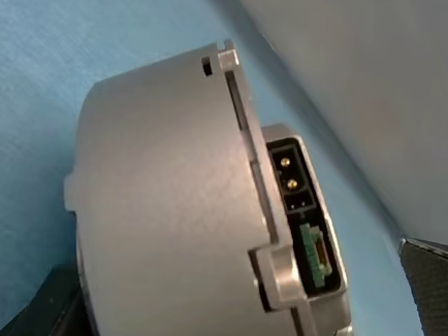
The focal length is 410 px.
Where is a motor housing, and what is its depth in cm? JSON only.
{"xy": [171, 277], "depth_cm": 6.5}
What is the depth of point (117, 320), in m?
0.07
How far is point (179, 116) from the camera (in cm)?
7.6
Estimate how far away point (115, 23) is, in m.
0.17
